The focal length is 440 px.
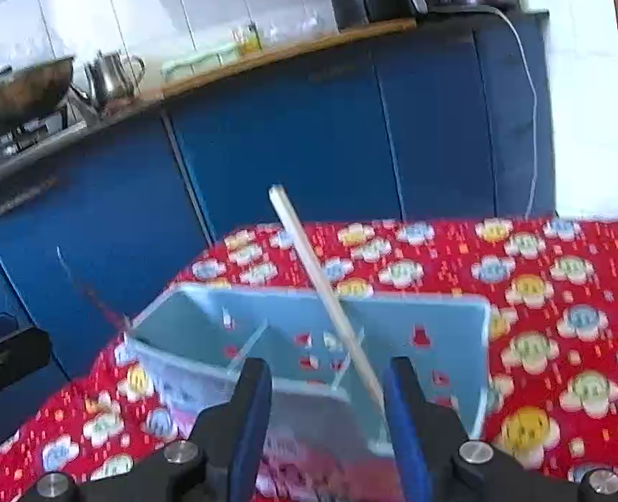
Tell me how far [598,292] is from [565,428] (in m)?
0.14

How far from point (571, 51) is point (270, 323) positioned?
144.1 cm

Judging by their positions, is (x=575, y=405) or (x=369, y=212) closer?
(x=575, y=405)

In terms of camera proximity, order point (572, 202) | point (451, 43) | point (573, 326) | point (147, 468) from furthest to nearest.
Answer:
point (572, 202), point (451, 43), point (573, 326), point (147, 468)

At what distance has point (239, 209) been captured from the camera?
846 mm

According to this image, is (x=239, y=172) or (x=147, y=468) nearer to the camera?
(x=147, y=468)

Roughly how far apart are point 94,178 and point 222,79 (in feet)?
0.95

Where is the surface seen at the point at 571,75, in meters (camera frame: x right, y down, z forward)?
(0.873, -0.597, 1.198)

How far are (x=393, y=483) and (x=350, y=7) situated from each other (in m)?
1.25

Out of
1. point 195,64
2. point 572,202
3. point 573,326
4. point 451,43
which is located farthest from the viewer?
point 572,202

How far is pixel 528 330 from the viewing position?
295 millimetres

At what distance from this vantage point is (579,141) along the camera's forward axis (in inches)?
50.80

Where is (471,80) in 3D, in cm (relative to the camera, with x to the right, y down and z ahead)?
(44.2, -47.0, 108.1)

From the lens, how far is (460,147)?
1125mm

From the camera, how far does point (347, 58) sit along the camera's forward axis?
869mm

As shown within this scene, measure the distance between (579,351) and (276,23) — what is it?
131.5 centimetres

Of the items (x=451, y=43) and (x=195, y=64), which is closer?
(x=451, y=43)

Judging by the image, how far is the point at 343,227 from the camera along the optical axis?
53.0cm

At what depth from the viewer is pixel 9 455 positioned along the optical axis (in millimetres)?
302

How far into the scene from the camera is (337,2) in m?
1.17

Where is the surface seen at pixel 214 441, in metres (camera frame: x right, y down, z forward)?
(-0.020, 0.039, 0.084)

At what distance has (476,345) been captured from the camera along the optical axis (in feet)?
0.62

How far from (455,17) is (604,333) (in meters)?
1.03
